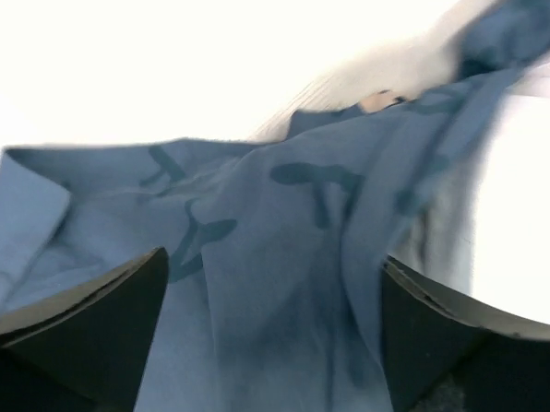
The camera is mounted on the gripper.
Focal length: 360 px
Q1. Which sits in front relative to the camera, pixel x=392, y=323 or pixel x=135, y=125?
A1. pixel x=392, y=323

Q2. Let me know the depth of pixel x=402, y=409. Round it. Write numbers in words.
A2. eleven centimetres

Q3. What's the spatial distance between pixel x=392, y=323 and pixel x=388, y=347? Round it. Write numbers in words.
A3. one centimetre

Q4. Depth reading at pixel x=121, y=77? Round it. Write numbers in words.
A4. thirty centimetres

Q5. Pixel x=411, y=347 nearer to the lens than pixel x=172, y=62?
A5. yes

